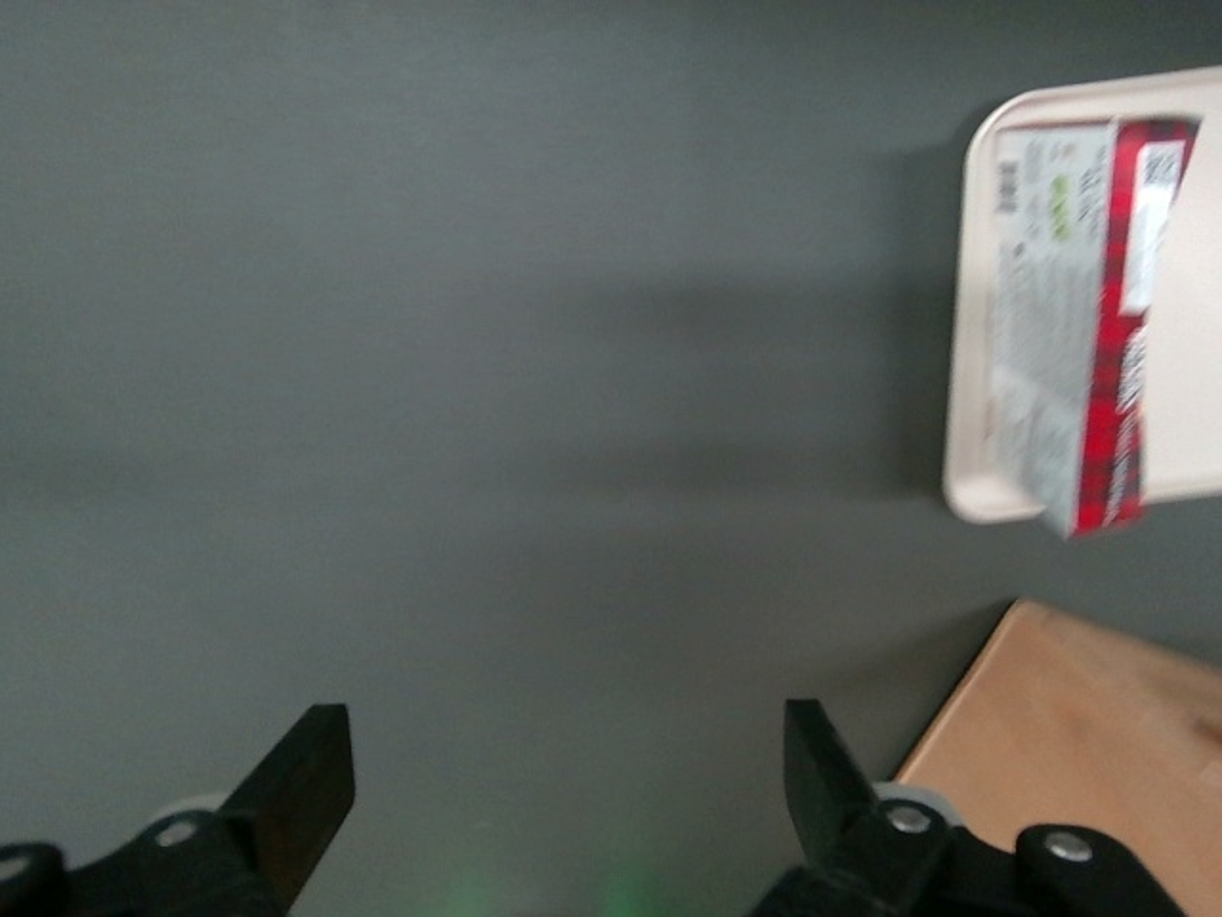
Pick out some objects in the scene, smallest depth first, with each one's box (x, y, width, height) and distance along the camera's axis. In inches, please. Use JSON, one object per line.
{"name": "red plaid box", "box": [991, 118, 206, 417], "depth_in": 14.3}
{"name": "brown wooden board", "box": [897, 600, 325, 317], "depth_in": 19.0}
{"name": "white plastic tray", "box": [943, 67, 279, 456], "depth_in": 19.4}

